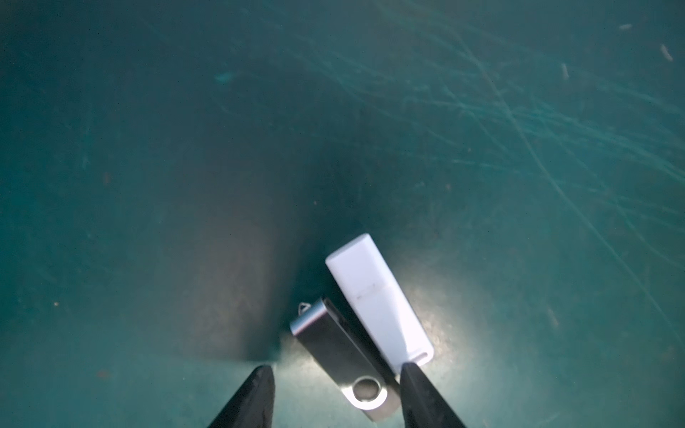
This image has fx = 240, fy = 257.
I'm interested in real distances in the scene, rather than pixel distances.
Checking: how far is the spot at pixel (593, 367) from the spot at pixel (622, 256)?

5.0 cm

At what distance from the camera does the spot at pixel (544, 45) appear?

8.1 cm

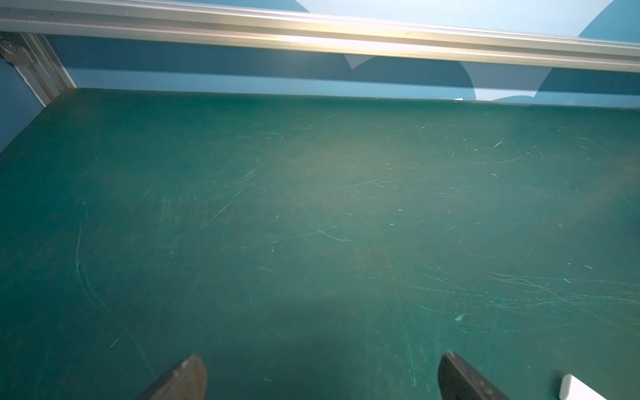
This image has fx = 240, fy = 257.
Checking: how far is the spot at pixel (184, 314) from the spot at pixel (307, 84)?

33.0 cm

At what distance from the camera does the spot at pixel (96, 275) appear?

16.8 cm

